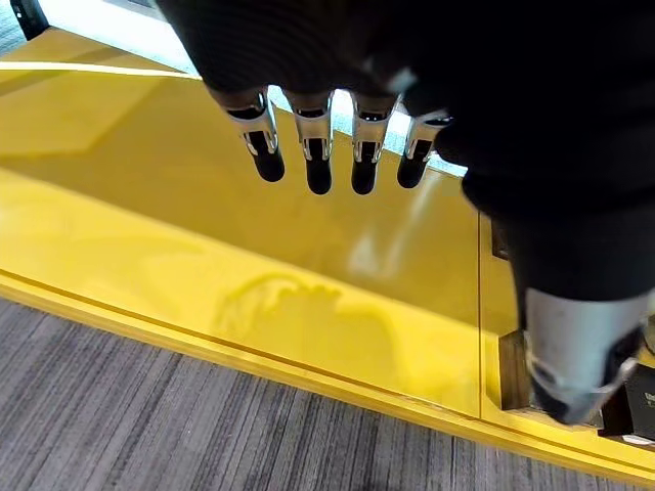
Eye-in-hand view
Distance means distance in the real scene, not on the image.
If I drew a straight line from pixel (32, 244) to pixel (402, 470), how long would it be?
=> 24.1 inches
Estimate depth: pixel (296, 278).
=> 16.8 inches
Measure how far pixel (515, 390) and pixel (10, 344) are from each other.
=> 28.3 inches
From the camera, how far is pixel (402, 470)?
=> 20.8 inches
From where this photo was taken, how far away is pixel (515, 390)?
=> 15.9 inches
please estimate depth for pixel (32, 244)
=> 14.6 inches
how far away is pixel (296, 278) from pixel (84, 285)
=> 9.5 inches
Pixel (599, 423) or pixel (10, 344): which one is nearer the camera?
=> Pixel (599, 423)
